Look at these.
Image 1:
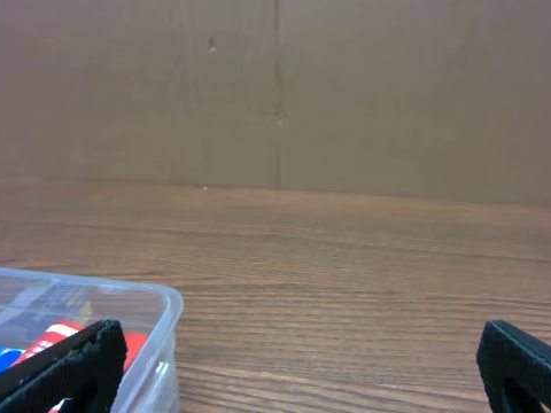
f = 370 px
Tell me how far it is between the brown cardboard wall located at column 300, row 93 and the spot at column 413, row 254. 29.6 centimeters
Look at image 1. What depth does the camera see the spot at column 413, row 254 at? 46.2 centimeters
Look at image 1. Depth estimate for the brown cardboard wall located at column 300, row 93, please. 57.7 centimeters
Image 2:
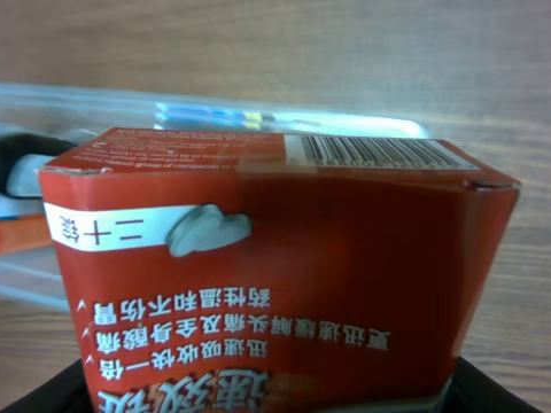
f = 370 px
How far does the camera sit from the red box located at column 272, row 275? 5.9 centimeters
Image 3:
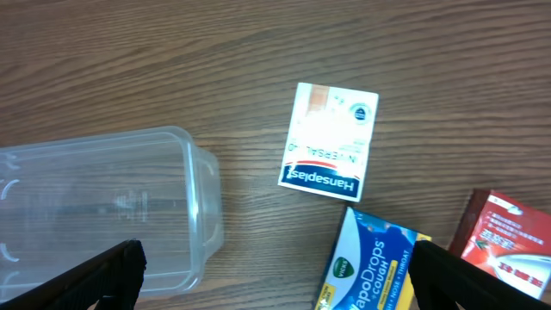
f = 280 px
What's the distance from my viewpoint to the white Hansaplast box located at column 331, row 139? 27.2 centimeters
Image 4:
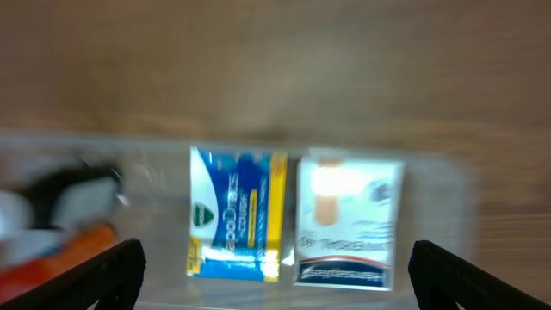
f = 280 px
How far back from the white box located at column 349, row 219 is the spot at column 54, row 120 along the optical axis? 4.3 centimeters
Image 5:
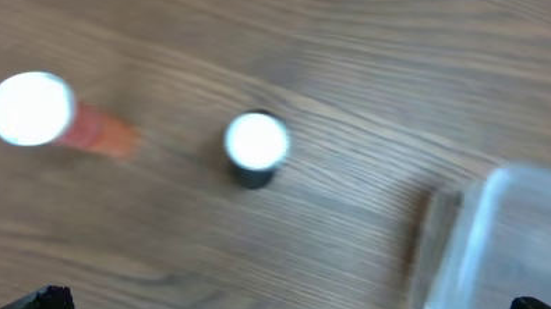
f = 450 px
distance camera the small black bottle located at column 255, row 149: 23.9 centimeters
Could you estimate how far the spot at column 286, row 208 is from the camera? 34.5 centimeters
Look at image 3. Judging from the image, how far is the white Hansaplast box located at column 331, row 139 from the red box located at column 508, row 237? 18.0 centimeters
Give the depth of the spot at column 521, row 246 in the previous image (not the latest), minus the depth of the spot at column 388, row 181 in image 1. -35.7 centimeters
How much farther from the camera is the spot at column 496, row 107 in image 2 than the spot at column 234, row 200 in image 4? 3.6 centimeters
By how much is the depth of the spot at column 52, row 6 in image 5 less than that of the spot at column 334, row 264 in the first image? 9.3 centimeters
